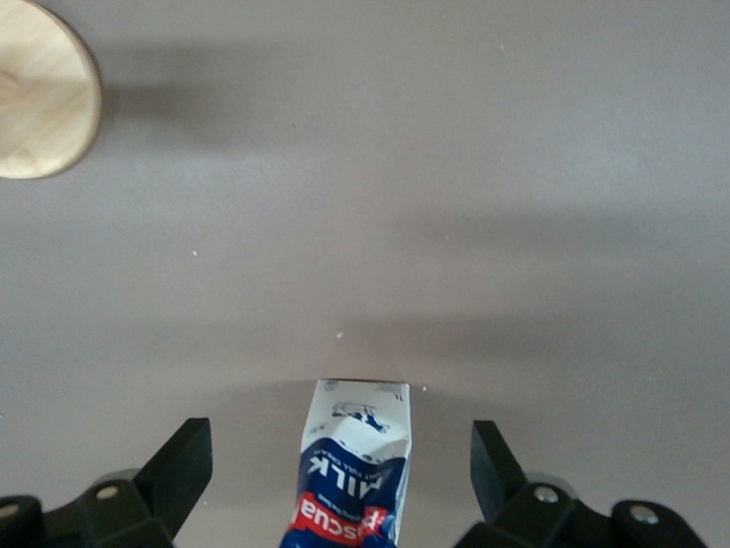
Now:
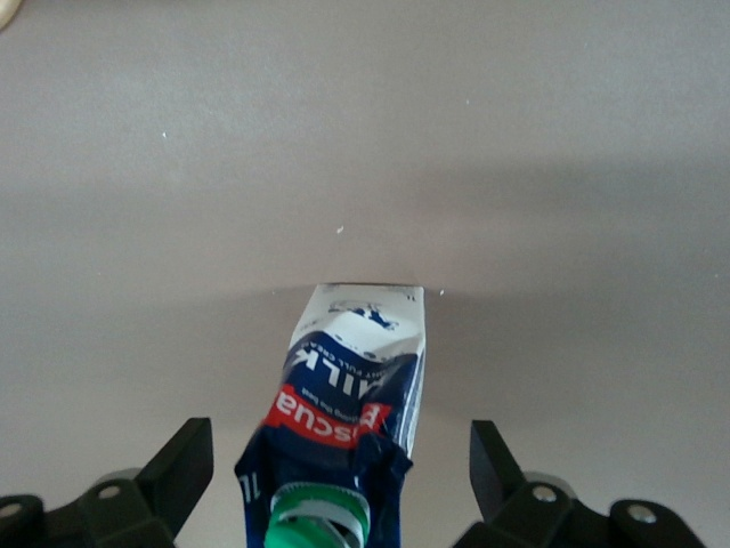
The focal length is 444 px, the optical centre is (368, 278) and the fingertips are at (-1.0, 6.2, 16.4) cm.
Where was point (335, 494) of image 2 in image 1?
out of view
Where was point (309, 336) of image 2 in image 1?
[319, 442]
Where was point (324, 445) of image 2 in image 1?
[337, 543]
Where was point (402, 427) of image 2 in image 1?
[394, 530]
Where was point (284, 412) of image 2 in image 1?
[307, 517]
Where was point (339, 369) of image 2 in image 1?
[344, 472]
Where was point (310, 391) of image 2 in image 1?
[324, 495]
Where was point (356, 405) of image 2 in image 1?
[359, 505]
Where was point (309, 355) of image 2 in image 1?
[321, 462]
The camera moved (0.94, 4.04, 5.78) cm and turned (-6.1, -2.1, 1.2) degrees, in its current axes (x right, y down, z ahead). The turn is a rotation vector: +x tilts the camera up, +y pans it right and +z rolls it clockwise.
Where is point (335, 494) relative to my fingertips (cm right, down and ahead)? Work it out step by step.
Same point in image 1: out of view, so can't triangulate
Depth: about 13.4 cm
Right of the camera = (x - centre x) * depth / focal length = (335 - 368) * 13.4 / 444 = -1.0 cm
Down from the camera = (y - centre y) * depth / focal length = (494 - 278) * 13.4 / 444 = 6.5 cm
Offset = (right, down, depth) - fingertips = (-1.0, 6.5, 13.4) - (-1.0, 6.2, 16.4) = (0.0, 0.3, -3.0) cm
Between the fingers? maybe
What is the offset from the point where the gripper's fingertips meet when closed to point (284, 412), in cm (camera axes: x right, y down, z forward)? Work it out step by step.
Same point in image 1: (307, 517)
Lens distortion: small
Corrected for the turn = (307, 517) rotated by (6.1, 2.1, -1.2) degrees = (330, 459)
Shift in y = 459 - 412 = 47 px
Pixels from centre = 459 - 278 = 181 px
Depth = (focal length * move down - pixels from centre * move ahead) / shift = (444 * 4.04 - 181 * 5.78) / 47 = (1793.76 - 1046.18) / 47 = 747.58 / 47 = 15.9 cm
Right of the camera = (x - centre x) * depth / focal length = (284 - 368) * 15.9 / 444 = -3.0 cm
Down from the camera = (y - centre y) * depth / focal length = (412 - 278) * 15.9 / 444 = 4.8 cm
Offset = (right, down, depth) - fingertips = (-3.0, 4.8, 15.9) - (-1.0, 6.2, 16.4) = (-2.0, -1.4, -0.5) cm
Between the fingers? maybe
